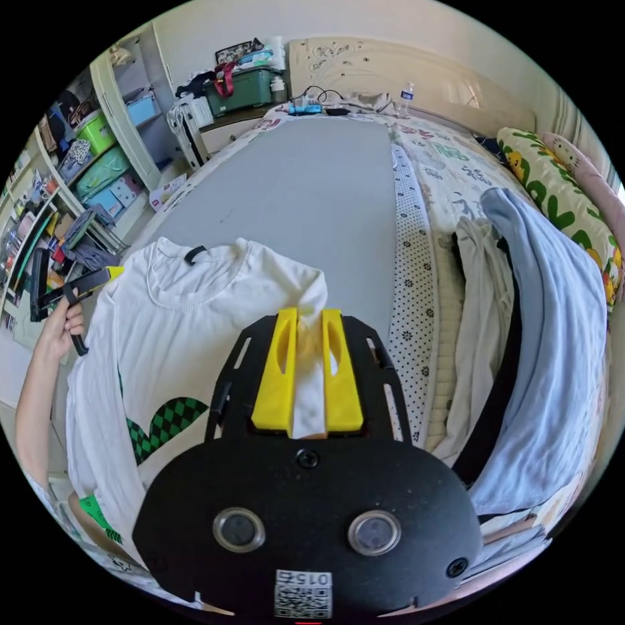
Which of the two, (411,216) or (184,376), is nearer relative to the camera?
(184,376)

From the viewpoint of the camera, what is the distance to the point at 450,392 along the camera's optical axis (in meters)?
0.166

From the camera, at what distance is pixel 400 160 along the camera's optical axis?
39.3 centimetres

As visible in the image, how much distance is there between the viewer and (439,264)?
0.768 feet

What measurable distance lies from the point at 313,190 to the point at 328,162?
0.157 metres

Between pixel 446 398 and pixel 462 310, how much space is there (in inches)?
4.64

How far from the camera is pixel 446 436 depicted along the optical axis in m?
0.146

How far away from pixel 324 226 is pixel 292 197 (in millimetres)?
106

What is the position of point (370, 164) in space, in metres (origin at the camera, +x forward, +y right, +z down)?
(0.369, 0.143, -0.366)

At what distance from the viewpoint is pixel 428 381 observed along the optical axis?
172mm

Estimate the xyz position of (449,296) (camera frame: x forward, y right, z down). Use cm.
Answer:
(21.4, 18.5, -2.2)

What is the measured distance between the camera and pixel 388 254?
240 mm

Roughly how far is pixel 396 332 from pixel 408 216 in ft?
0.716

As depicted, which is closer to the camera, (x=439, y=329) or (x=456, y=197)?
(x=439, y=329)

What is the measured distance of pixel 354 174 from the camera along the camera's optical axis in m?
0.342

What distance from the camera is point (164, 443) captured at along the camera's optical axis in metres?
0.135

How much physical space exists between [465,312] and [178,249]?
0.426 meters

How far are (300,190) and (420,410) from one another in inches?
15.51

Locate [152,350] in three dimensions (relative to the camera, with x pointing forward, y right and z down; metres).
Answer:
(0.187, -0.207, 0.049)

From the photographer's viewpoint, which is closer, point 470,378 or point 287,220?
point 470,378

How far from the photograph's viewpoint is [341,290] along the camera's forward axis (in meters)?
0.217
